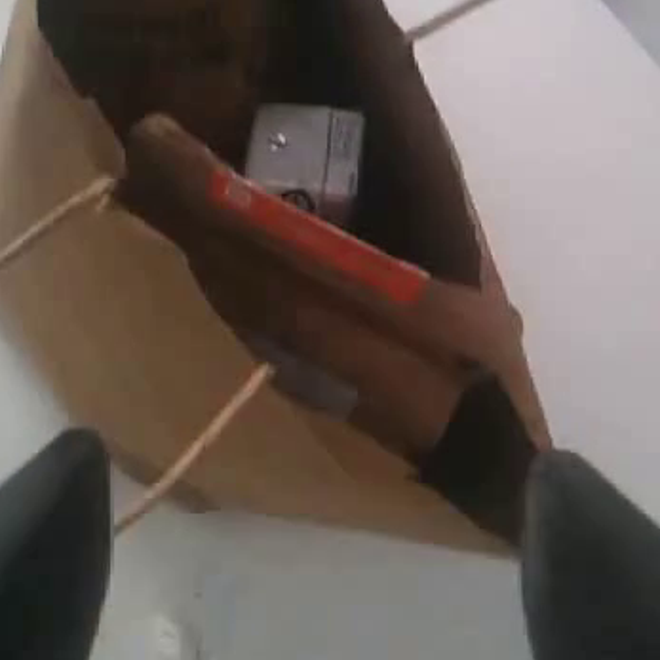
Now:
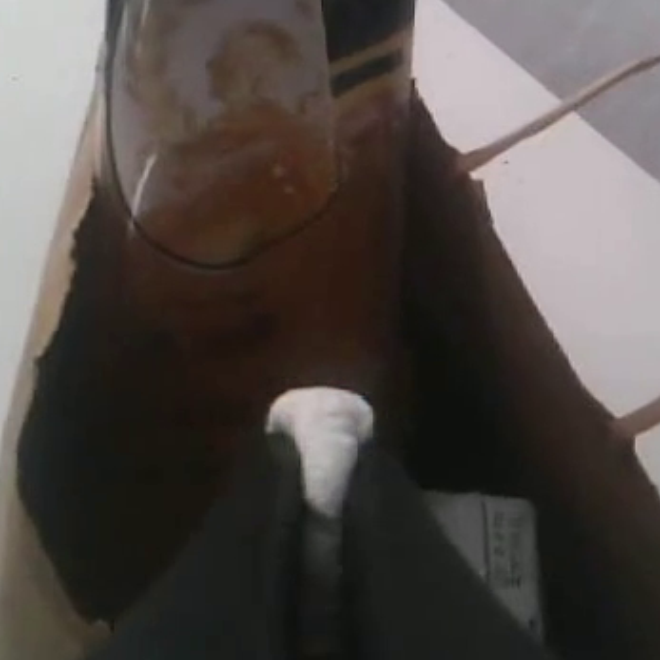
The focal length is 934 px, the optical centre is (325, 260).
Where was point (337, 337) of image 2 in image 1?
out of view
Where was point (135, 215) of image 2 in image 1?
out of view
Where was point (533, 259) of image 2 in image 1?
out of view
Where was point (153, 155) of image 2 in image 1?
out of view
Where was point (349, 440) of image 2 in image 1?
moved
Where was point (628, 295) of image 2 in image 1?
[490, 18]
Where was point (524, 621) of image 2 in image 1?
[345, 179]
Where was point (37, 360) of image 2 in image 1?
out of view
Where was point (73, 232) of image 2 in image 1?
out of view
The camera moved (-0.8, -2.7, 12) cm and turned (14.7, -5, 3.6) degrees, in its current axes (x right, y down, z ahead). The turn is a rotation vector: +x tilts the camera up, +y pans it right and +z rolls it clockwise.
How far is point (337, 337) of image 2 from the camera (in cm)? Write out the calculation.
Same point in image 1: out of view, so can't triangulate
Estimated depth ≈ 21.6 cm
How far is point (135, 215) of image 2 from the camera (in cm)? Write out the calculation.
Same point in image 1: out of view, so can't triangulate
Estimated depth ≈ 18.0 cm
